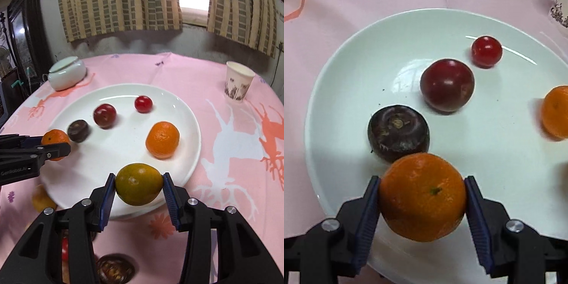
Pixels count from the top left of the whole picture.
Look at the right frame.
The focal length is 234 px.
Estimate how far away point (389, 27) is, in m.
0.20
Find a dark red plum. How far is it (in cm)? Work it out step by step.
Location: (447, 86)
Opposite edges: (427, 104), (467, 65)
Apparent size = √((467 − 427)² + (104 − 65)²) = 56 px
Physical size ≈ 4.2 cm
Depth = focal length × physical size / apparent size = 234 × 4.2 / 56 = 17.6 cm
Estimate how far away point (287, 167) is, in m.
0.15
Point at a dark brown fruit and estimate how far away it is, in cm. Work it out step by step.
Location: (398, 133)
Opposite edges: (369, 141), (426, 122)
Apparent size = √((426 − 369)² + (141 − 122)²) = 60 px
Physical size ≈ 4.0 cm
Depth = focal length × physical size / apparent size = 234 × 4.0 / 60 = 15.6 cm
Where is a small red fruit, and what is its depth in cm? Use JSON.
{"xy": [486, 52], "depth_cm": 20.8}
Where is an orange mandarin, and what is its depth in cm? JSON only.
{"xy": [423, 196], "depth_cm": 9.7}
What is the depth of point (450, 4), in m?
0.28
